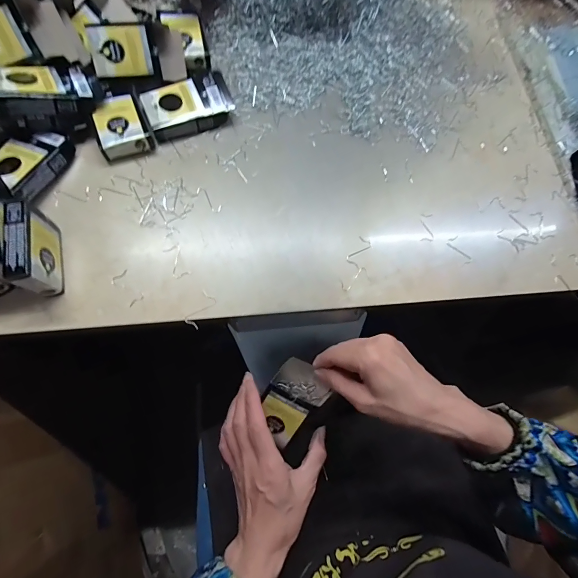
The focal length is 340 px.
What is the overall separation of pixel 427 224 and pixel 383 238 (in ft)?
0.194

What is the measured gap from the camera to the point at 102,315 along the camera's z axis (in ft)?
1.083

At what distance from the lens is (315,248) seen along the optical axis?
379 millimetres

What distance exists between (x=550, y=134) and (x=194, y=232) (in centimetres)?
49.1

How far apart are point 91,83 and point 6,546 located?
0.489 meters

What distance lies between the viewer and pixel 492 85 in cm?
48.1

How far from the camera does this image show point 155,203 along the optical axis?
373mm

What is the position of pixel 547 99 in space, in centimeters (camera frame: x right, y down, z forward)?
(36.5, -26.7, 48.2)

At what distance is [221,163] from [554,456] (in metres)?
0.427

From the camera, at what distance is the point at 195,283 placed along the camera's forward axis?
1.149 ft

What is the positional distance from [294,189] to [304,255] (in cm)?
8.2

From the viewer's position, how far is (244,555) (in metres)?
0.305

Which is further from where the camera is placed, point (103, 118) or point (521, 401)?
point (521, 401)

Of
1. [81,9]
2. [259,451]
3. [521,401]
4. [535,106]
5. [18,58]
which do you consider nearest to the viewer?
[259,451]

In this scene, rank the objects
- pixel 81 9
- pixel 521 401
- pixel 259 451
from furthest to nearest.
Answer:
pixel 521 401, pixel 81 9, pixel 259 451

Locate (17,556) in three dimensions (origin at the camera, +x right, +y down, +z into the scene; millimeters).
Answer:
(-281, 278, 354)

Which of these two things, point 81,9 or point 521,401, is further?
point 521,401

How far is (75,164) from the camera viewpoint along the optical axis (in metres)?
0.377

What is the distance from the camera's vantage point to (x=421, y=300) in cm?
36.6

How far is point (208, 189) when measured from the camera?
15.17 inches

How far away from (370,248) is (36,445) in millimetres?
473

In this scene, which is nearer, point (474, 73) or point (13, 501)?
point (13, 501)

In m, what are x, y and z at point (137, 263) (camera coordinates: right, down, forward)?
(-0.156, -0.026, 0.350)
